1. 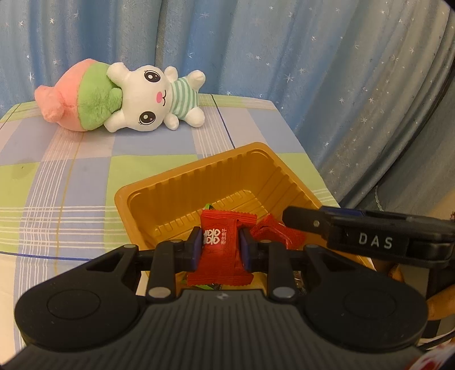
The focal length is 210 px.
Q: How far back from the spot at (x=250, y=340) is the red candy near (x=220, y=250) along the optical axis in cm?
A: 10.0 cm
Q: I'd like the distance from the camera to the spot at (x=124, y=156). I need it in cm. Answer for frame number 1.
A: 32.6 cm
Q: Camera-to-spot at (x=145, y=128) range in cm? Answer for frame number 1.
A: 35.8 cm
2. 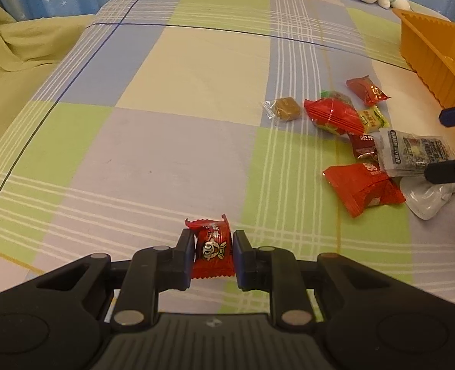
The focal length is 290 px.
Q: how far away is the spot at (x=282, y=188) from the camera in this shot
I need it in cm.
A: 23.0 cm
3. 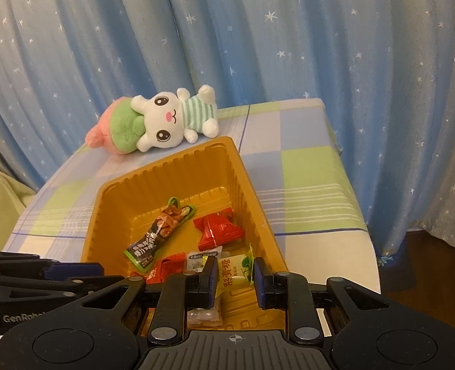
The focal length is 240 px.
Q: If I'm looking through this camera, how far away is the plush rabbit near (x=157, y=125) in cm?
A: 47.9 cm
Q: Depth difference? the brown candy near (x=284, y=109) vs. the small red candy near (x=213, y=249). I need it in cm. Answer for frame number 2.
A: 11.2 cm
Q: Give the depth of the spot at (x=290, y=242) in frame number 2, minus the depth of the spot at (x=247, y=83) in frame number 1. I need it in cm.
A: -35.5 cm
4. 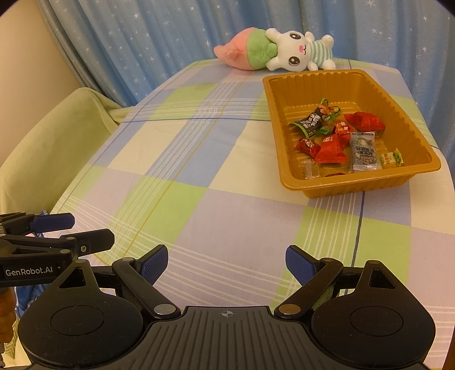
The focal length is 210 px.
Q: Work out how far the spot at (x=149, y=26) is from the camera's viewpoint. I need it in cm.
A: 71.1 cm
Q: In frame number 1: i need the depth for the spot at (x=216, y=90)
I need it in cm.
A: 58.9 cm
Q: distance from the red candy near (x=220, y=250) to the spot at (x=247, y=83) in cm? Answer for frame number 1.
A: 53.6 cm
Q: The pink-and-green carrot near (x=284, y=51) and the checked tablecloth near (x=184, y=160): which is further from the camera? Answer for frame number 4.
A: The pink-and-green carrot
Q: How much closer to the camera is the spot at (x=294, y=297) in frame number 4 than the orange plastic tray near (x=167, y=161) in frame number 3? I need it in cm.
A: 27.8 cm
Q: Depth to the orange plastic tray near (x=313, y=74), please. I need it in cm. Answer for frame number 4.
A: 33.2 cm
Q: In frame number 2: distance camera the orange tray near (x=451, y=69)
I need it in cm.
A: 24.4 cm
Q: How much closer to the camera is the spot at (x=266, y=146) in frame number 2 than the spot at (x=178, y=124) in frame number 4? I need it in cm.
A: 21.1 cm
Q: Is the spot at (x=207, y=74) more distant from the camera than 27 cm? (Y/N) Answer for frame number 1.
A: Y
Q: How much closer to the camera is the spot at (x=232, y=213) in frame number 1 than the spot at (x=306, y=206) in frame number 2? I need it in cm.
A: 6.3 cm
